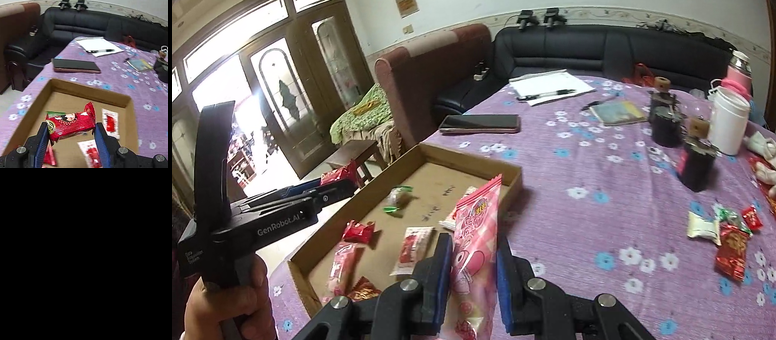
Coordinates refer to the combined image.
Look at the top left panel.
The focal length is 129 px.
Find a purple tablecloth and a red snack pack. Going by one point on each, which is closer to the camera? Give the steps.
Purple tablecloth: at (152, 98), depth ≈ 33.9 cm
Red snack pack: at (71, 124), depth ≈ 11.2 cm
Comparison: 11.2 < 33.9
Answer: red snack pack
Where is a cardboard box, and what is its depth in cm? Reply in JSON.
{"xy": [90, 91], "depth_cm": 30.3}
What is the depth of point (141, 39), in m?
1.27
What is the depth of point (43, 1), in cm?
146.7
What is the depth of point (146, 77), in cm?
43.4
